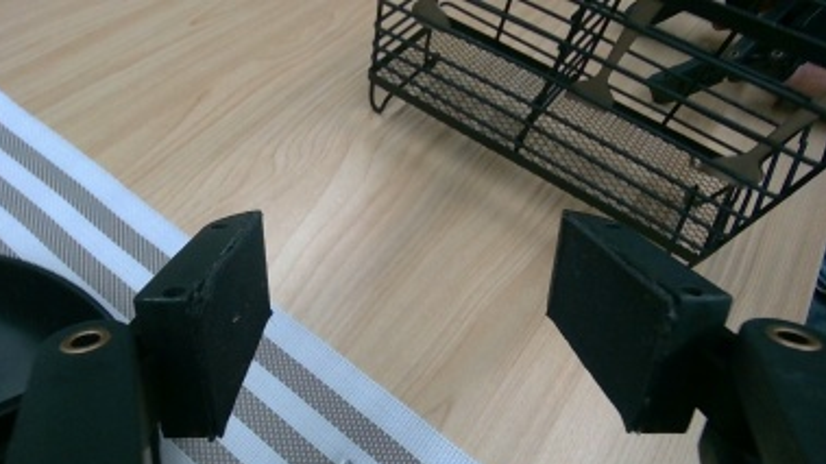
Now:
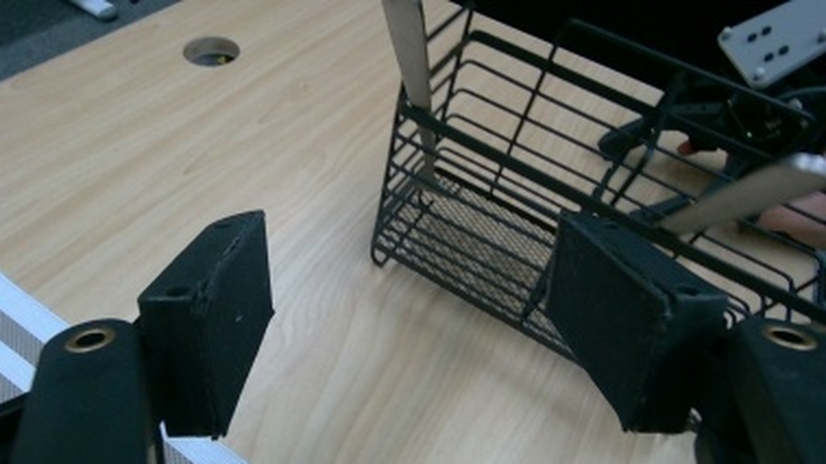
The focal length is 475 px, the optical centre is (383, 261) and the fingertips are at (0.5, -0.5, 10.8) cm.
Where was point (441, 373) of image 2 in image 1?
[431, 208]
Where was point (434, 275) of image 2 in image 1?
[442, 113]
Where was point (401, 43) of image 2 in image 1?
out of view
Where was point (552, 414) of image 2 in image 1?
[545, 251]
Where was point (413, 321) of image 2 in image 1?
[407, 161]
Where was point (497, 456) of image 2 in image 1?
[481, 282]
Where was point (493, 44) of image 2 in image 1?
out of view
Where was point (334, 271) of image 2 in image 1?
[332, 114]
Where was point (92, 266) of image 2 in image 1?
[94, 96]
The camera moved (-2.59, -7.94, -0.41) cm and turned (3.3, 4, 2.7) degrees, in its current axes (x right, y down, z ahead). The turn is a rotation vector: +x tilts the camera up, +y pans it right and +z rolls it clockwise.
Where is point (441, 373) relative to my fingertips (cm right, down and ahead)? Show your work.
Match in image 1: (431, 208)
Lens distortion: small
Without the rotation = (431, 208) rotated by (-3.3, -4, -2.7) degrees = (396, 234)
Parallax in y = 234 − 373 = -139 px
Pixels from centre = 234 − 261 = -27 px
Depth = (focal length × move down − pixels from centre × move ahead) / parallax = (475 × (-7.94) − (-27) × (-0.41)) / (-139) = (-3771.5 − 11.07) / (-139) = -3782.57 / (-139) = 27.2 cm
Right of the camera = (x − centre x) × depth / focal length = (441 − 383) × 27.2 / 475 = 3.3 cm
Down from the camera = (y − centre y) × depth / focal length = (373 − 261) × 27.2 / 475 = 6.4 cm
From the fingertips = (right, down, depth) − fingertips = (3.3, 6.4, 27.2) − (0.5, -0.5, 10.8) = (2.8, 6.9, 16.4) cm
Between the fingers? no
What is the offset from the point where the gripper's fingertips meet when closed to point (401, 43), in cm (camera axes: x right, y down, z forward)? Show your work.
Match in image 1: out of view, so can't triangulate
Depth ≈ 16.9 cm
Right of the camera = (x − centre x) × depth / focal length = (401 − 383) × 16.9 / 475 = 0.6 cm
Down from the camera = (y − centre y) × depth / focal length = (43 − 261) × 16.9 / 475 = -7.8 cm
From the fingertips = (right, down, depth) − fingertips = (0.6, -7.8, 16.9) − (0.5, -0.5, 10.8) = (0.1, -7.3, 6.1) cm
Between the fingers? no
